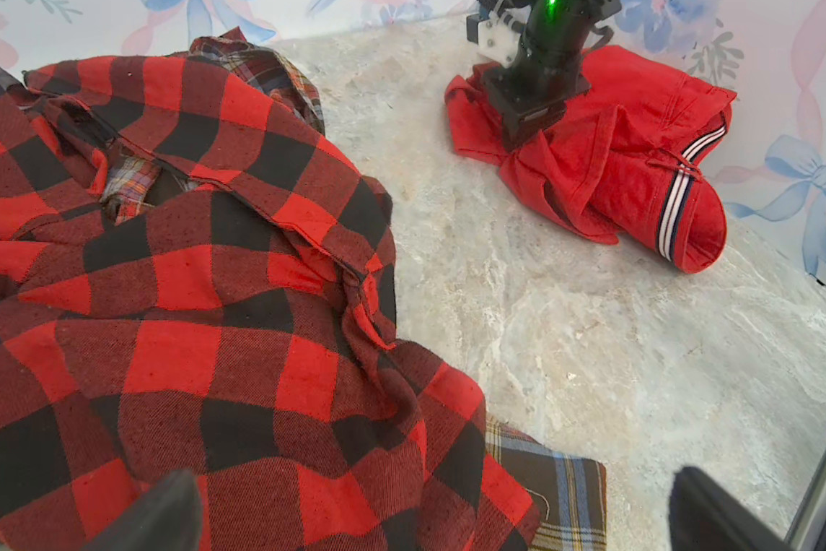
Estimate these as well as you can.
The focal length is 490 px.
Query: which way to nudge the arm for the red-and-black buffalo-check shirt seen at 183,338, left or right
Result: Left.
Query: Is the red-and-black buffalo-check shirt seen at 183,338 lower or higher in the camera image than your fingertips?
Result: Higher.
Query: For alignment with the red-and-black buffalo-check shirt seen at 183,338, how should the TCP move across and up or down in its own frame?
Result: Left by 13.1 centimetres, down by 8.2 centimetres.
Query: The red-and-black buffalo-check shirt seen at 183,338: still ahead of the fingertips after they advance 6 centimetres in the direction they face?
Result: Yes.
